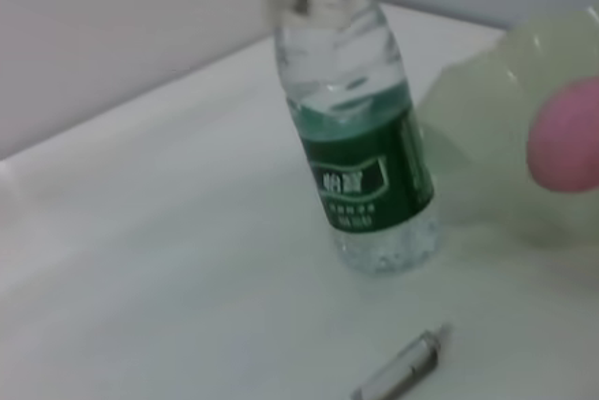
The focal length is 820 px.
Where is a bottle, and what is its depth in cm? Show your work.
Location: (340, 62)
Edges: (300, 137), (412, 108)
Size in the image = sqrt((412 - 300)^2 + (137 - 108)^2) = 116 px
True size ≈ 5.6 cm
Distance = focal length * true size / size in the image = 820 * 5.6 / 116 = 39.6 cm
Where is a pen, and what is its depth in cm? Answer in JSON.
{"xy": [415, 362], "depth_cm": 36.6}
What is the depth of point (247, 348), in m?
0.42
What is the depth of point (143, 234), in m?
0.56
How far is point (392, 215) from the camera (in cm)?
41.5
